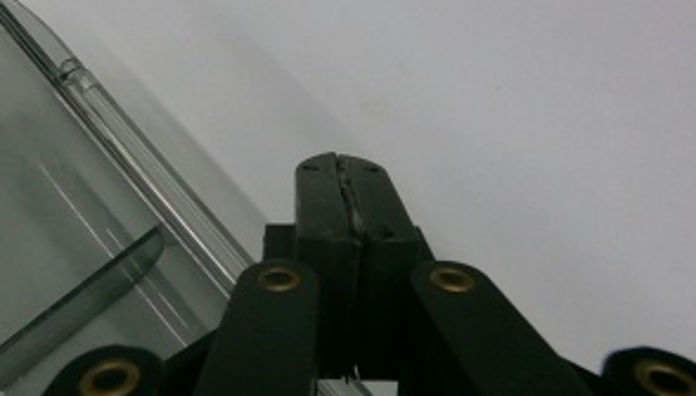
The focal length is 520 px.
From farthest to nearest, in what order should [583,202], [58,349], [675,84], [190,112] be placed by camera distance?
1. [675,84]
2. [583,202]
3. [190,112]
4. [58,349]

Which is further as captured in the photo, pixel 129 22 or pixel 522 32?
pixel 522 32

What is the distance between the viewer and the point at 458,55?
7.09 inches

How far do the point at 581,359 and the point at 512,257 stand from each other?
3.3cm

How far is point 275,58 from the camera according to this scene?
16.3cm

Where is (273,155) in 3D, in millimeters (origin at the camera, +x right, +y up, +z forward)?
(-22, 13, 151)

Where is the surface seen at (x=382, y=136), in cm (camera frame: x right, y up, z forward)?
(1.0, 1.9, 16.3)

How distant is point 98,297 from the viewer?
12.5 cm

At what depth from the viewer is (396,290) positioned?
81 millimetres

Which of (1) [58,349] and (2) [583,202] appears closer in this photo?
(1) [58,349]

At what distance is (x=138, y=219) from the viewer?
0.134 meters

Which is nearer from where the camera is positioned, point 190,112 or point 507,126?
point 190,112

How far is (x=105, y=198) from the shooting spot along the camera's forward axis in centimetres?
13.4

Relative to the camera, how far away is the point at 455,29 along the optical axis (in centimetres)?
18.4

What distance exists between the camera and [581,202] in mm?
172

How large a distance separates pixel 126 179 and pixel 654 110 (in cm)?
18.0

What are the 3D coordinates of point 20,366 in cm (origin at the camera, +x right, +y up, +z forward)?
(-6.4, -3.3, 9.6)

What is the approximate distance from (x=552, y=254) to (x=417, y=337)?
105mm

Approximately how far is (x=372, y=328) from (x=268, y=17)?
121 mm

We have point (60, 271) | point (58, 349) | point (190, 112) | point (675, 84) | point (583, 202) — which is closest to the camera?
point (58, 349)

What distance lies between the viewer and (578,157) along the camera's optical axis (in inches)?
7.01

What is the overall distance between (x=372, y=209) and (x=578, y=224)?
0.347 ft
